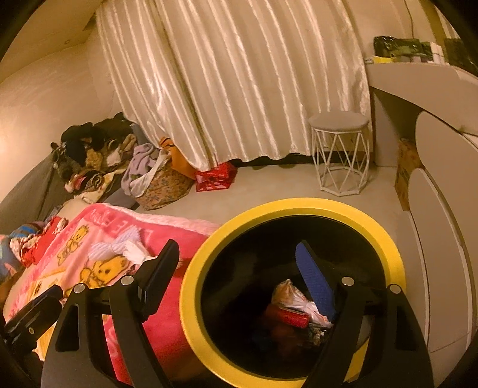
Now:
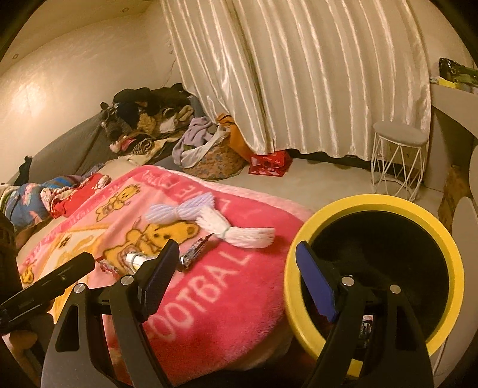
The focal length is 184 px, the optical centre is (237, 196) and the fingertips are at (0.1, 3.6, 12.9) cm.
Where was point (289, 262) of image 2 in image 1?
[184, 287]
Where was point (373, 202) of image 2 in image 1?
[278, 209]
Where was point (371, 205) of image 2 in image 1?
[276, 212]
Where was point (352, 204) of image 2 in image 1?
[253, 215]
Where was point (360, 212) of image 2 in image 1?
[265, 222]
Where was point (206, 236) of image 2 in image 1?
[131, 267]
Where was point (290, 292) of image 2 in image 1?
[185, 317]
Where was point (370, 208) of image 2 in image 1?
[276, 216]
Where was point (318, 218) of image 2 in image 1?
[216, 236]
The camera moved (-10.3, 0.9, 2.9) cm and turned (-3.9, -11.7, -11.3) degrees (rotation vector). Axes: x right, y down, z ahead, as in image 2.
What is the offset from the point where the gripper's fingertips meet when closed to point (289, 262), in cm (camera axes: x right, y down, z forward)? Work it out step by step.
In image 1: (184, 287)
Lens distortion: too large to triangulate
Estimated depth: about 19.7 cm
Right of the camera: about 6.0 cm
Down from the camera: about 7.6 cm
Offset = (right, down, depth) - fingertips = (6.0, 7.6, 19.7) - (0.1, 3.6, 12.9) = (5.9, 4.0, 6.8) cm
If I closed now, would that point be between the fingertips? no
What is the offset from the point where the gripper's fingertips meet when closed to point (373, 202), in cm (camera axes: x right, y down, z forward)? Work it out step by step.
In image 1: (278, 209)
Lens distortion: too large to triangulate
Estimated depth: about 23.6 cm
Right of the camera: about 21.8 cm
Down from the camera: about 1.0 cm
Offset = (right, down, depth) - fingertips = (21.8, 1.0, 23.6) - (0.1, 3.6, 12.9) = (21.7, -2.6, 10.7) cm
If I closed now, would that point be between the fingertips? no
